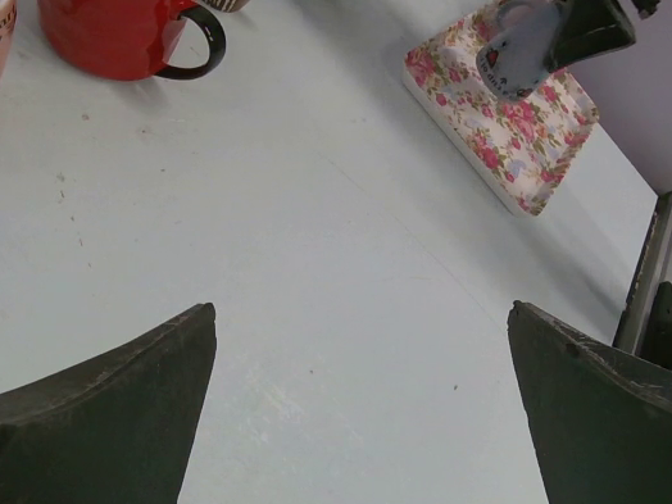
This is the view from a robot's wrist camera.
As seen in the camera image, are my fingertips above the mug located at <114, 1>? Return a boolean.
False.
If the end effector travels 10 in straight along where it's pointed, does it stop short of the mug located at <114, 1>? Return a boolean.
False
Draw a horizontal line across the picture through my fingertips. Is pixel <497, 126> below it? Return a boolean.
False.
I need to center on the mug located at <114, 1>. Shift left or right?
I'd say left.
